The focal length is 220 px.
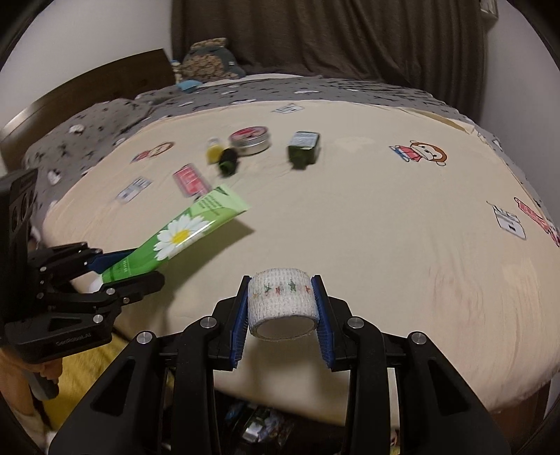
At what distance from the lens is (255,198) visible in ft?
0.802

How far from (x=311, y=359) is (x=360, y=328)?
75mm

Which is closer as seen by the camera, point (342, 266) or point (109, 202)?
point (342, 266)

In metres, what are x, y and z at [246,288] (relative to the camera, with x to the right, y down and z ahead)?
(-0.016, 0.029, 0.103)

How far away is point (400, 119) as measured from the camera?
414mm

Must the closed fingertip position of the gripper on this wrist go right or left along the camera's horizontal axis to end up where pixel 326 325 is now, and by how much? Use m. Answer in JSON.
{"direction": "right", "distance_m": 0.018}

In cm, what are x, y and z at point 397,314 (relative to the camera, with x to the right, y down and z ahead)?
(8.6, 6.2, 13.2)

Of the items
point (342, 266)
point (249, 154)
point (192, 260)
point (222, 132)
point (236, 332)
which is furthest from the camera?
point (222, 132)

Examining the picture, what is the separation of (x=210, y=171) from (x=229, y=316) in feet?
0.874

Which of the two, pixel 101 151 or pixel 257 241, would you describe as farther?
pixel 101 151

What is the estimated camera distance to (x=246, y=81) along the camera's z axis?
1.118 m

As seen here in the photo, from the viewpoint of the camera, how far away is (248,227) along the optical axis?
21.3cm

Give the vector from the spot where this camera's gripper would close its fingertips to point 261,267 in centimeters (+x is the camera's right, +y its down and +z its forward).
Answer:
(-1.5, -0.5, 4.9)

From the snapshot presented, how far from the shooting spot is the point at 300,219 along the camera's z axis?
0.213 m

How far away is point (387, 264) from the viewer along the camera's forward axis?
16.4cm

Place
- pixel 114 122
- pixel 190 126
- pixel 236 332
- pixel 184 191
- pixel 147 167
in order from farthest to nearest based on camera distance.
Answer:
1. pixel 114 122
2. pixel 190 126
3. pixel 147 167
4. pixel 184 191
5. pixel 236 332

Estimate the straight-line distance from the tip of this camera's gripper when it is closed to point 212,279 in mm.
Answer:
74

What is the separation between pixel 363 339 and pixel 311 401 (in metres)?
0.083

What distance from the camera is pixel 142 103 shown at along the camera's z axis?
822 mm

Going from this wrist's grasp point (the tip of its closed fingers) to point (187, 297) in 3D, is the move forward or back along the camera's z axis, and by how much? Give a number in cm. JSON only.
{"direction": "forward", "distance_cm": 3.6}

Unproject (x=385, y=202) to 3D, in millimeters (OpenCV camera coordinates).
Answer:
(117, -30, 217)

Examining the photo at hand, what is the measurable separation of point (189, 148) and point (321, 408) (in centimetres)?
45.5

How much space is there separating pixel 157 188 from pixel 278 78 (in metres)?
1.282

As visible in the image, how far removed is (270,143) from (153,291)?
0.297 m

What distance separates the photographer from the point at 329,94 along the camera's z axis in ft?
1.985

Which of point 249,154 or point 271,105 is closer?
point 249,154

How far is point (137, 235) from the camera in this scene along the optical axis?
223 mm
